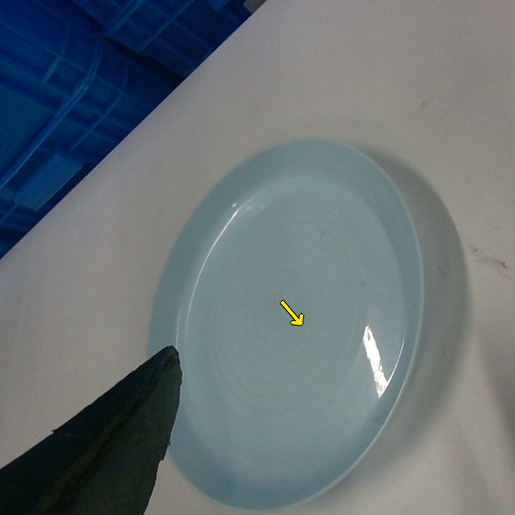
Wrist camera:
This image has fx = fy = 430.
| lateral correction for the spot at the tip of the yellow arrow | Left. |
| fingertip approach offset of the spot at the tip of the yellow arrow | 10.2 centimetres. |
